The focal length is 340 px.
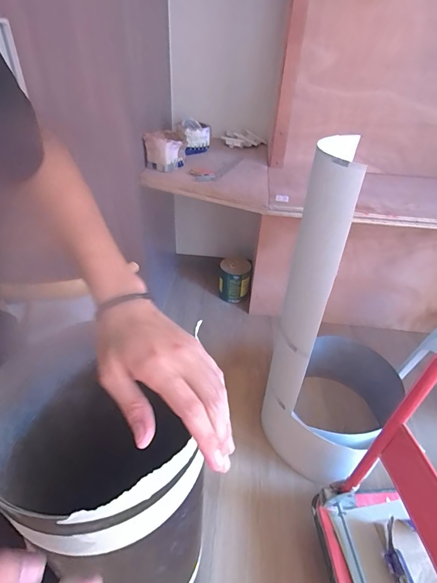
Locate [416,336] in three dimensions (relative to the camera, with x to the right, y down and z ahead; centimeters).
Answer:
(106.8, 24.2, 184.3)

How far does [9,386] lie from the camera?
359 millimetres

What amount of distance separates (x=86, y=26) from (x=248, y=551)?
1.599m

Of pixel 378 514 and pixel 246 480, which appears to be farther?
pixel 246 480

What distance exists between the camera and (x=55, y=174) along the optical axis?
0.326 metres

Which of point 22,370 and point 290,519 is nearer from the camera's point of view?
point 22,370

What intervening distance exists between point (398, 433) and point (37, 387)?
714 millimetres

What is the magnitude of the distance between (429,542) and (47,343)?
0.778 meters

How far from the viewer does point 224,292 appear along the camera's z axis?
189.3 cm

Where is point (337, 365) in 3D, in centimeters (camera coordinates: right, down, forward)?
(50.9, 31.7, 146.1)

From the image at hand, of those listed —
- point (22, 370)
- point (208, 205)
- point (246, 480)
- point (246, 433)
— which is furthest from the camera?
point (208, 205)

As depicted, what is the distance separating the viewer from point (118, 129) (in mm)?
1110

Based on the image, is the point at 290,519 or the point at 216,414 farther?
the point at 290,519

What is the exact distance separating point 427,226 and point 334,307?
30.90 inches

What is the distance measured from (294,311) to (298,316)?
0.72 inches

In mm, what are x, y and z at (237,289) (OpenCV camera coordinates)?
(103, -11, 1875)

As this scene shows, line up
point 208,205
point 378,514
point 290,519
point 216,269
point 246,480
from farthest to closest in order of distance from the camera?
point 216,269, point 208,205, point 246,480, point 290,519, point 378,514

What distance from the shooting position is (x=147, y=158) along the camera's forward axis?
1257 mm

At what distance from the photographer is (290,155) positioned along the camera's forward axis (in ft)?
4.446

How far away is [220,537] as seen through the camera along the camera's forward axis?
1042 millimetres

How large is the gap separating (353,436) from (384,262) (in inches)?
36.27

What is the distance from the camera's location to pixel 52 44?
0.979 metres

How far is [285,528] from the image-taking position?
3.464 ft
